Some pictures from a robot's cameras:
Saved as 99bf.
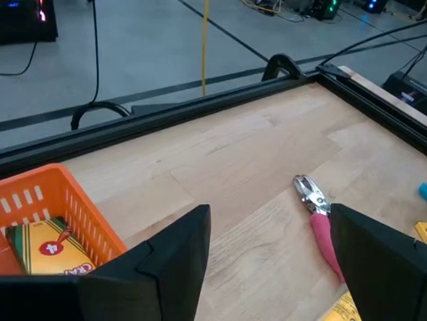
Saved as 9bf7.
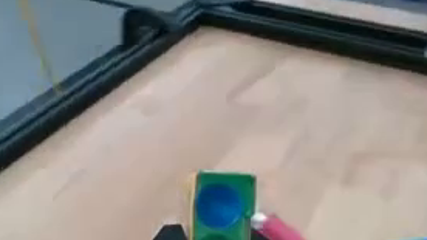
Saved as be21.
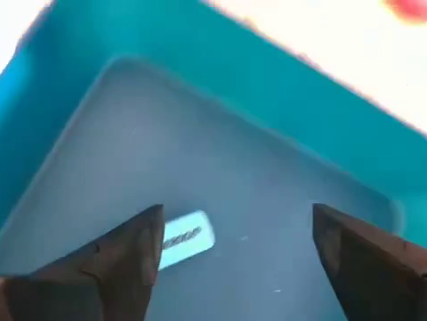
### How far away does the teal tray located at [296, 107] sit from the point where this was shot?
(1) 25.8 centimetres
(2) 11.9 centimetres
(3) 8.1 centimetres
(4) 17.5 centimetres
4

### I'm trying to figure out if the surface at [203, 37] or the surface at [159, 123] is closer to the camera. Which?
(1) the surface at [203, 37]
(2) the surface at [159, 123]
1

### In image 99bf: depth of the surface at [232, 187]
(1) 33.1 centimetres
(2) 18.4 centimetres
1

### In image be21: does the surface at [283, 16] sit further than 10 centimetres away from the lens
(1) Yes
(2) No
1

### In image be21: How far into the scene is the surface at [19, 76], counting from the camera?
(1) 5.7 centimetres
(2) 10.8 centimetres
2

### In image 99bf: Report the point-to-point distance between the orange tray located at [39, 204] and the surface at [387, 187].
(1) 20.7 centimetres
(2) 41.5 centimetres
2

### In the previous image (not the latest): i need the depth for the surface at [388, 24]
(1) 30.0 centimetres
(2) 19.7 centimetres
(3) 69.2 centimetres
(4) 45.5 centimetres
3

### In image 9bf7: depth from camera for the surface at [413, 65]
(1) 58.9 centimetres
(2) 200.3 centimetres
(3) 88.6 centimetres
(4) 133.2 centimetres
1

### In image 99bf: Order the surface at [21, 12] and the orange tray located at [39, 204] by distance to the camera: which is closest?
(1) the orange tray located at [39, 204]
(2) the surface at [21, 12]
1

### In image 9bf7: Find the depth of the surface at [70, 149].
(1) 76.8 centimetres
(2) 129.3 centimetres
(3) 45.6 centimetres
3

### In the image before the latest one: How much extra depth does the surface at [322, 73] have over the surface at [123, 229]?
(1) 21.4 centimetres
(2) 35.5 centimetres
1

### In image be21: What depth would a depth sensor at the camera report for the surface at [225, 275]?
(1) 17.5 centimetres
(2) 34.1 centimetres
1

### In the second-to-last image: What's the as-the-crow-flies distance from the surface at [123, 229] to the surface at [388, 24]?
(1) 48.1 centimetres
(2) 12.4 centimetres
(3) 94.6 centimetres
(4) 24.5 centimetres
1

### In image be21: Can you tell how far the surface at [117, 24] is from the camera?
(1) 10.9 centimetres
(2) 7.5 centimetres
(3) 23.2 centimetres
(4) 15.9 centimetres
4

